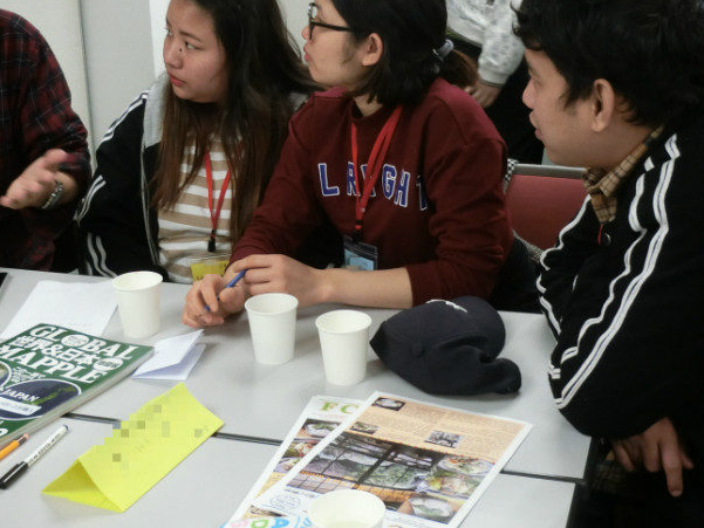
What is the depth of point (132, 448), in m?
1.215
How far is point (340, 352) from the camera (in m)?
1.404
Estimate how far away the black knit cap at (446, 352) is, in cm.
137.6
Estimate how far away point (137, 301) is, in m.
1.599
